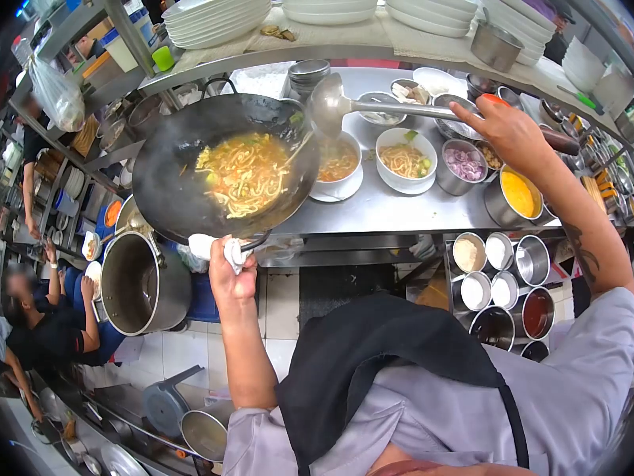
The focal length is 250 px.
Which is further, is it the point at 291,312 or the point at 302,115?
the point at 291,312

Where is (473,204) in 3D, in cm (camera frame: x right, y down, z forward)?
(51.7, -11.0, 68.9)

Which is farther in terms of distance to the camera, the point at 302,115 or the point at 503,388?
the point at 302,115

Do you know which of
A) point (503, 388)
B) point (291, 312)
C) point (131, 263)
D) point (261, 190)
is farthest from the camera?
point (291, 312)

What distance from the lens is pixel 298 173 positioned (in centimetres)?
53.9

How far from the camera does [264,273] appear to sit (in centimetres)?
145.0

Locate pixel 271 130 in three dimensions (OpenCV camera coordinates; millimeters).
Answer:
(-124, -292, 615)

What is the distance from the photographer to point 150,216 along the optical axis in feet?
1.32

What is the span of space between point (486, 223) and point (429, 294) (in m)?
0.42

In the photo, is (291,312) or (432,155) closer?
(432,155)

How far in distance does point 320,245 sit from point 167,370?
57.52 inches

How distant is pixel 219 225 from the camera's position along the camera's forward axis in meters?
0.51

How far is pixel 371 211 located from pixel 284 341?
99.2cm

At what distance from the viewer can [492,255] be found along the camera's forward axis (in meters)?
0.64

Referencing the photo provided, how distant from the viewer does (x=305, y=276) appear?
1444 mm

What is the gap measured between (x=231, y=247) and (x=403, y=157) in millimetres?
555

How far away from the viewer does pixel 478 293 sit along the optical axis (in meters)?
0.63

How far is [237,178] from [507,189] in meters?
0.81

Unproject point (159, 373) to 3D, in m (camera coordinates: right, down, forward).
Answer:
(-1.152, 0.990, 1.308)

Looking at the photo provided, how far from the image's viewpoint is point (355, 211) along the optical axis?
70.9cm

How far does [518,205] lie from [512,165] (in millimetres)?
485

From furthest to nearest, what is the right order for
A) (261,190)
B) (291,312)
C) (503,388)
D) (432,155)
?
1. (291,312)
2. (432,155)
3. (261,190)
4. (503,388)

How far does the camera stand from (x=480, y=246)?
0.66m
